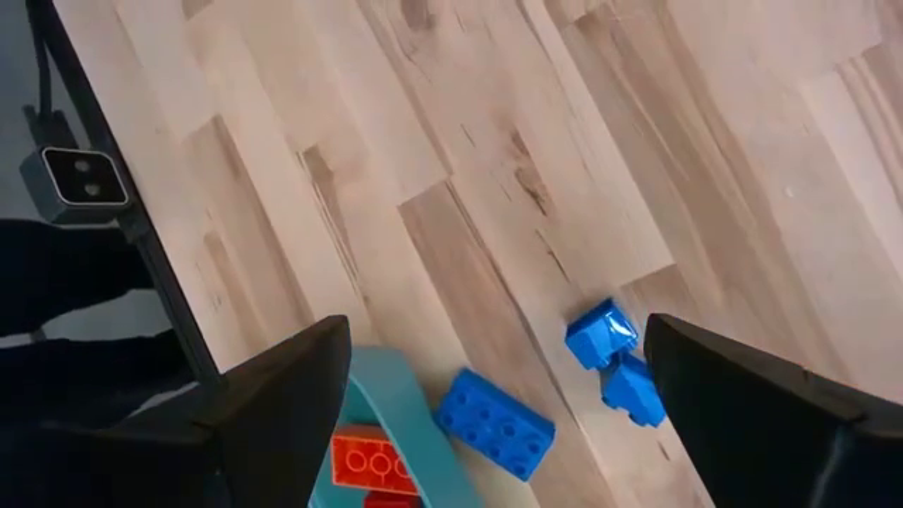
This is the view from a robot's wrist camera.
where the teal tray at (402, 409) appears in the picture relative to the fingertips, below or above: below
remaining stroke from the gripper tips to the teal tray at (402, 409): 105 millimeters
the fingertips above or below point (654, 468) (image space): above
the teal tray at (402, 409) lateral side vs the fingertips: left
